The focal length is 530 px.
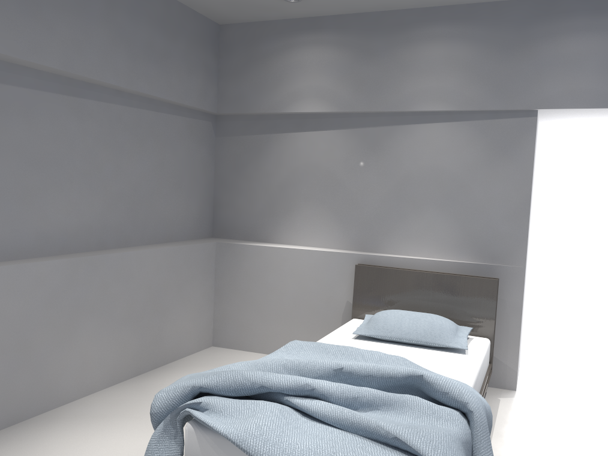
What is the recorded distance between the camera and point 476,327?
3.69 metres

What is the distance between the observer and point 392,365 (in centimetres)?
283

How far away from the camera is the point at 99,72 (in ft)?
11.0

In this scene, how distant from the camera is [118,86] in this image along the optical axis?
11.6 feet

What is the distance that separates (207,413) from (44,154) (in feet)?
6.41

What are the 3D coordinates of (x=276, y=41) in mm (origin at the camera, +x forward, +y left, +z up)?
(4370, 226, 1535)

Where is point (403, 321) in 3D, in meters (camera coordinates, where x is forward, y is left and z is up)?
(3.45, -0.64, -0.61)

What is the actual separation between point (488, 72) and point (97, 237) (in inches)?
116

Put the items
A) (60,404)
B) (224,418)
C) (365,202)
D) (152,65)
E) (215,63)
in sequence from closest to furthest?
(224,418) < (60,404) < (152,65) < (365,202) < (215,63)

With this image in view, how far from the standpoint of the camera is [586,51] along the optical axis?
353 cm

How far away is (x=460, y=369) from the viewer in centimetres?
295

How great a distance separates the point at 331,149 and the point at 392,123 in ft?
1.77

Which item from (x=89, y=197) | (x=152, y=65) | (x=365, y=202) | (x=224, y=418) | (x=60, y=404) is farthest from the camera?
(x=365, y=202)

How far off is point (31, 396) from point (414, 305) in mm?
2533

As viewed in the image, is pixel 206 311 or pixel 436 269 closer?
pixel 436 269

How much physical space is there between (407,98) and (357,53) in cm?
54

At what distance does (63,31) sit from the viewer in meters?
3.07

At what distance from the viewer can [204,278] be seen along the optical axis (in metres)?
4.40

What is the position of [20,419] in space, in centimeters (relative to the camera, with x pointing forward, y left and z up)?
(300, 159, -108)

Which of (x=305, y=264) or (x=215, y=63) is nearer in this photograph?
(x=305, y=264)

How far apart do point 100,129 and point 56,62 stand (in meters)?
0.59

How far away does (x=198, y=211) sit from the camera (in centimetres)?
462

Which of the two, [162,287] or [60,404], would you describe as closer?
[60,404]
